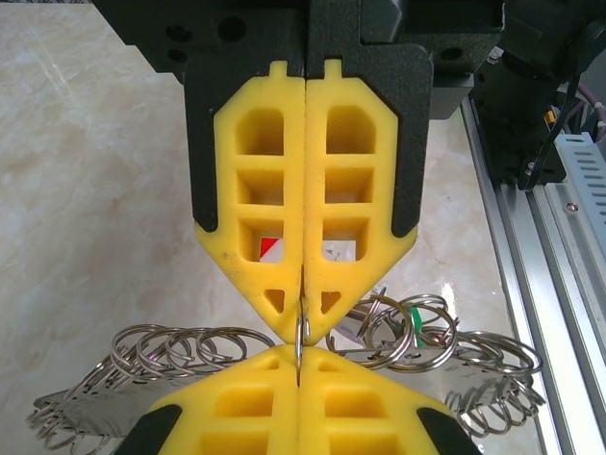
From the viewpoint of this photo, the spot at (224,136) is 83 mm away.
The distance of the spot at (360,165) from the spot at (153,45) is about 66 mm.
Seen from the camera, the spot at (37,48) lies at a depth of 525 mm.
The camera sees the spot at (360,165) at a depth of 83 mm.
